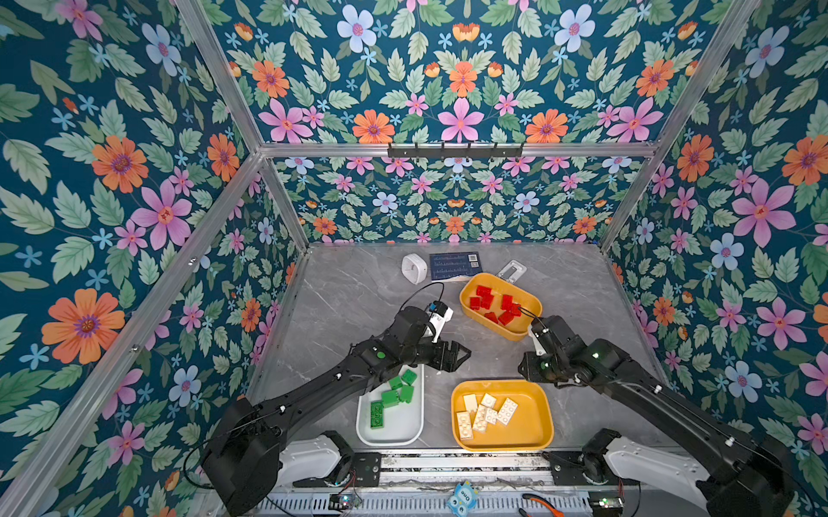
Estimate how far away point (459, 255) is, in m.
1.174
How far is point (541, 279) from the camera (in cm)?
112.1
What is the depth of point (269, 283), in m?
1.051
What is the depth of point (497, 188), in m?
1.069
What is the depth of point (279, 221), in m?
1.113
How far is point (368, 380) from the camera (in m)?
0.545
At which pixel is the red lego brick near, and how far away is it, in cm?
(504, 317), 100.9 cm
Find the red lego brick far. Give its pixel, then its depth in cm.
(484, 293), 105.2 cm
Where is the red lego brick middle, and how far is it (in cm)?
(506, 300), 103.5 cm
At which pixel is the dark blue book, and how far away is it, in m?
(444, 267), 1.139 m
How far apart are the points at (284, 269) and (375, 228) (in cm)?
36.1
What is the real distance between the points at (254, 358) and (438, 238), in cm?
74.2
